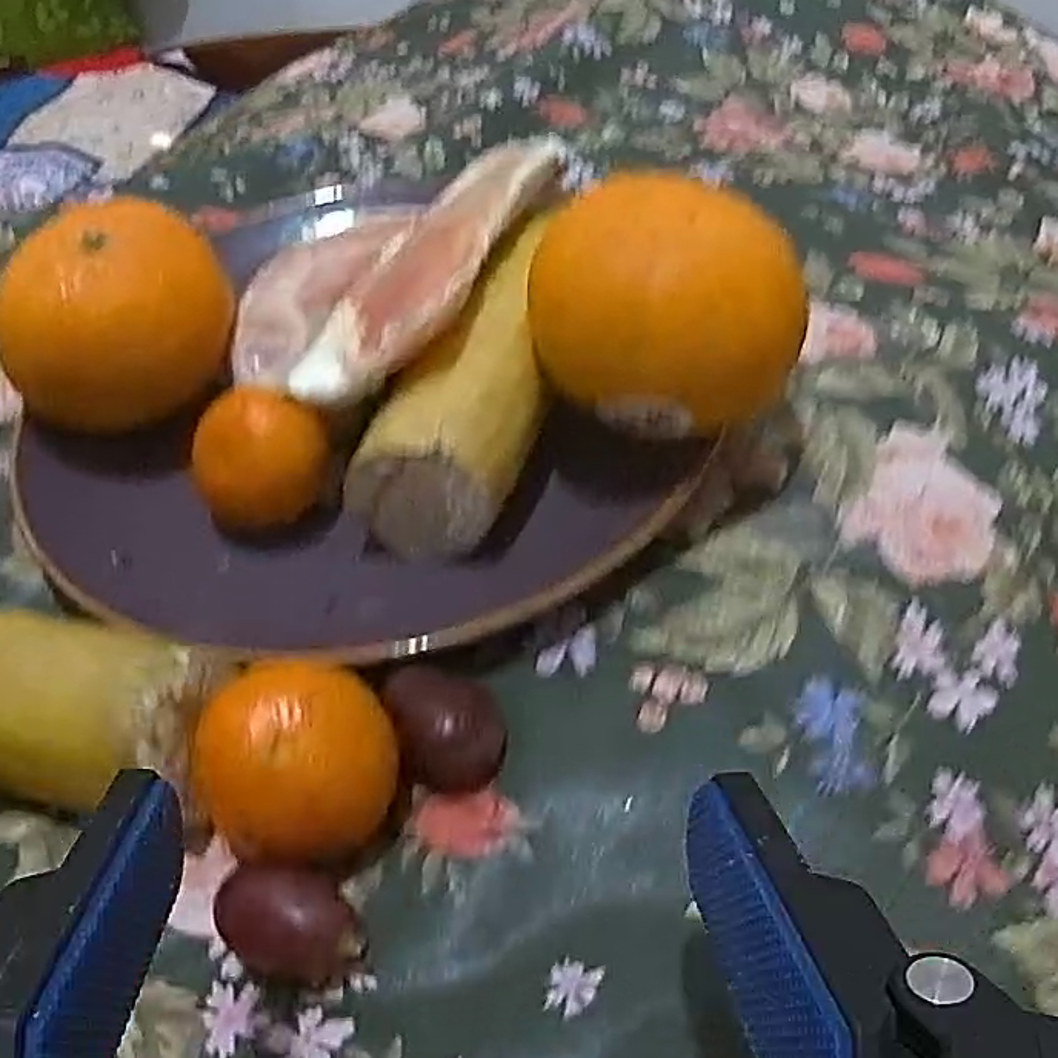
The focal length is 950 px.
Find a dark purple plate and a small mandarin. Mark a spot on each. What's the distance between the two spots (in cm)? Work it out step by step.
Dark purple plate: pixel (182, 555), depth ≈ 22.5 cm
Small mandarin: pixel (262, 455), depth ≈ 21.3 cm
Gap in the image plane ≈ 3.1 cm
Depth gap = 22.5 - 21.3 = 1.2 cm
Distance = √(gap in the image plane² + depth gap²) = √(3.1² + 1.2²) = 3.3 cm
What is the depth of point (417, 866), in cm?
16.5
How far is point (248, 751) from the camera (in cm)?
15.9
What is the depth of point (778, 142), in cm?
40.2
